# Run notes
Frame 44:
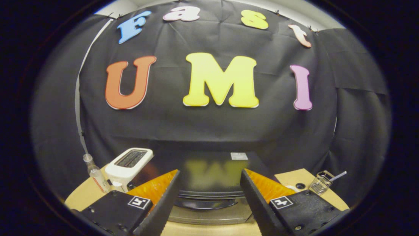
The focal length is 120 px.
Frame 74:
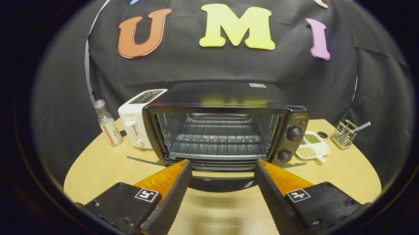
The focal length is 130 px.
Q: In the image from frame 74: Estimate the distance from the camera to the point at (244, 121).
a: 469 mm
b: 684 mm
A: a
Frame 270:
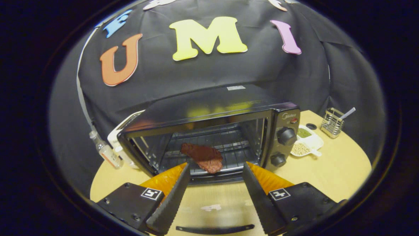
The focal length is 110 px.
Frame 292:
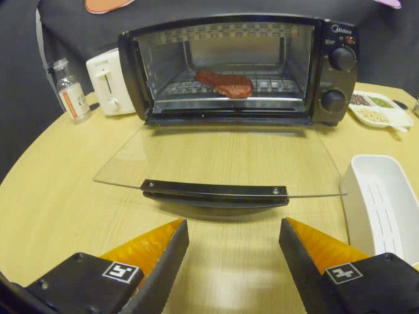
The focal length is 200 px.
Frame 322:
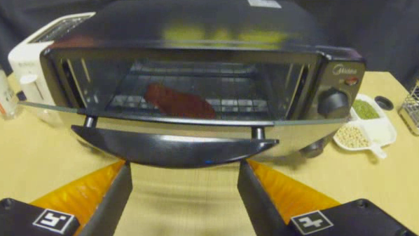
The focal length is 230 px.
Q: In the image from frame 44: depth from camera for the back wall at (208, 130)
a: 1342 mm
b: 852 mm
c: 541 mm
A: c
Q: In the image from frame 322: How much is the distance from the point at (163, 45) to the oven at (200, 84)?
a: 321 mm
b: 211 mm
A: b
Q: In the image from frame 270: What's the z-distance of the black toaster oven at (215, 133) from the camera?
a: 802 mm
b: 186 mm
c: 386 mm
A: c
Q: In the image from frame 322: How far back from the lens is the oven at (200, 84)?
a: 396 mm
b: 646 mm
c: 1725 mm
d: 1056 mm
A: a
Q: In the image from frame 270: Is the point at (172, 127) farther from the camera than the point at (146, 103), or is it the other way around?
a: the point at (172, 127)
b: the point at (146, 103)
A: b
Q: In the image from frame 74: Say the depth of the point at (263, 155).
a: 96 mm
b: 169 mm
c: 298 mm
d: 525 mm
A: c
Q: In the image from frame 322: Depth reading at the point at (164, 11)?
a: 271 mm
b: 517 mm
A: a
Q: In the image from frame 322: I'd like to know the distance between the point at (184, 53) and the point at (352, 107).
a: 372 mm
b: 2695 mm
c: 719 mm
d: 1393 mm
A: a
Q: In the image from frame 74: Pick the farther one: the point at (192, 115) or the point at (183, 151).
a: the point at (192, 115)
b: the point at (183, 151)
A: a
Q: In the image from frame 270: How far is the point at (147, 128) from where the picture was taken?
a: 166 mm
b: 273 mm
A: a
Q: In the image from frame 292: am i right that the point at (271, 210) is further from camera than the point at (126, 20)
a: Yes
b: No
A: b
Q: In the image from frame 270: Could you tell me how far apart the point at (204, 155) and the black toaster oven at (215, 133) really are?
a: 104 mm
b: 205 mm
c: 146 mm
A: c
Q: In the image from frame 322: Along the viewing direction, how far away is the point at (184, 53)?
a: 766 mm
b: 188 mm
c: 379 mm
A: b
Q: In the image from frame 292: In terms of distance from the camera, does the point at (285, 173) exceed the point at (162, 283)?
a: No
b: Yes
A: b
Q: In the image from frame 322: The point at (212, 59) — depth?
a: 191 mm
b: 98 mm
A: a
